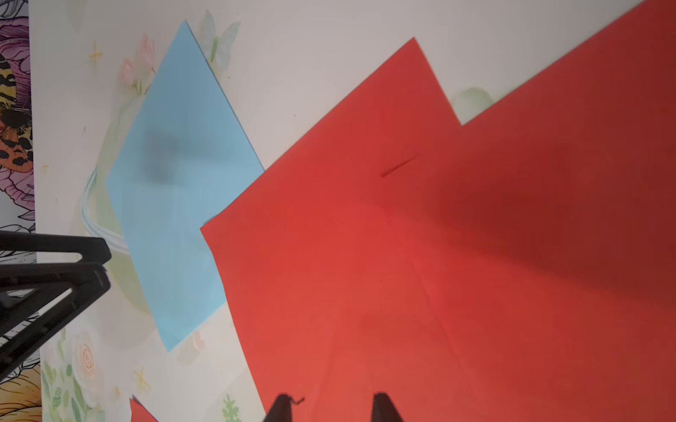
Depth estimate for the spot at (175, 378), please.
approximately 26.8 cm
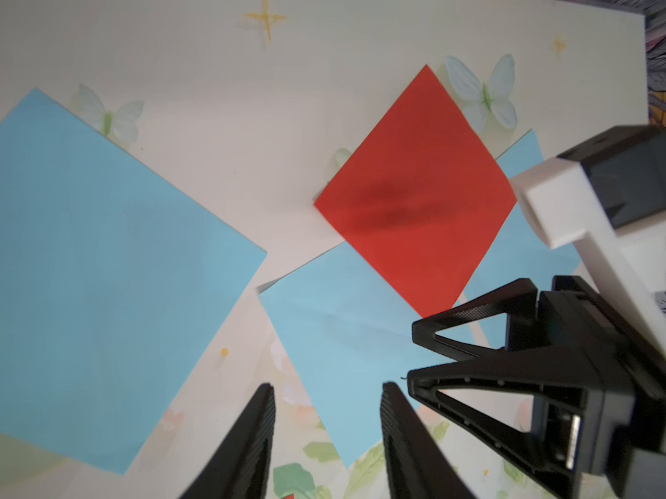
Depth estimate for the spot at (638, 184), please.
approximately 10.8 cm
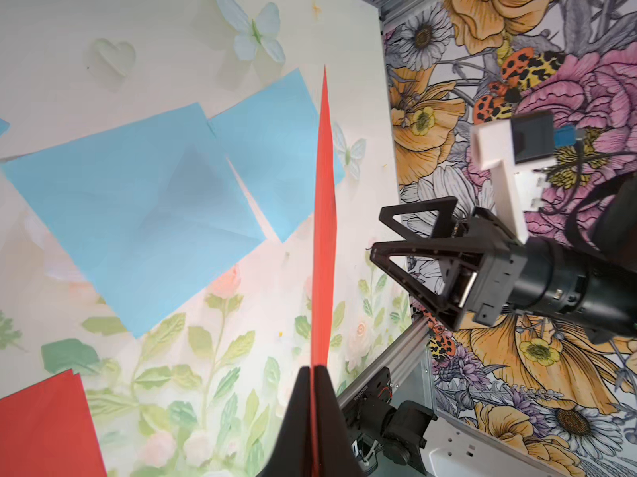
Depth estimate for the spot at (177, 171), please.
approximately 30.9 cm
